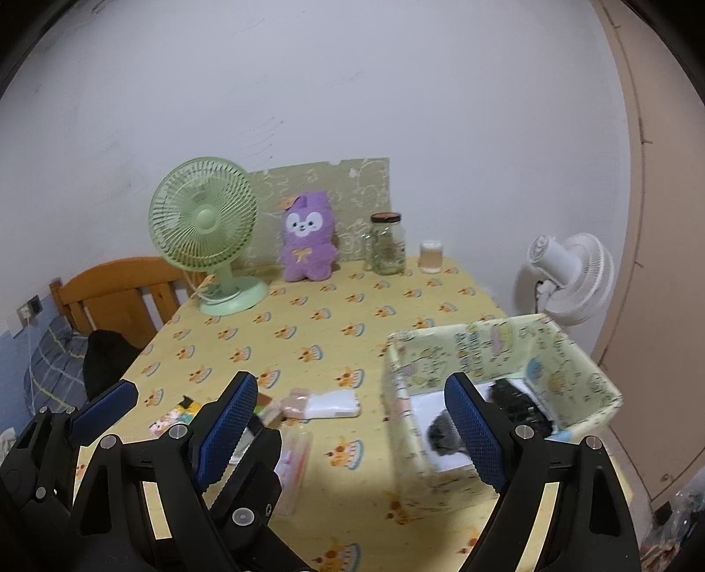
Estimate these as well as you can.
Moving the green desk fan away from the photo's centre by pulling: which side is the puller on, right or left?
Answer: Left.
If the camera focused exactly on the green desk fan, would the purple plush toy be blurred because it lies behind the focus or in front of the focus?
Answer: Behind the focus.
